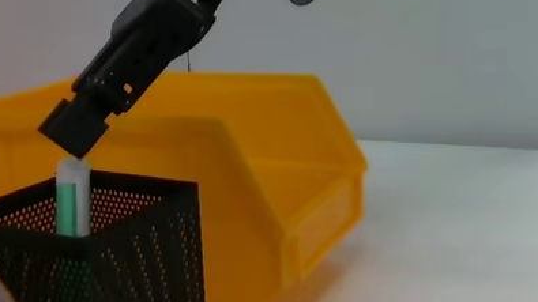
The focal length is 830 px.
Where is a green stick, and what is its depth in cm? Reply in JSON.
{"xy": [68, 202], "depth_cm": 35.9}
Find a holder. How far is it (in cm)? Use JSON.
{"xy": [102, 282], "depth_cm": 31.1}
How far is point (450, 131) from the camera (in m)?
0.860
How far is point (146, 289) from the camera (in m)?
0.332
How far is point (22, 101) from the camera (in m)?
0.548
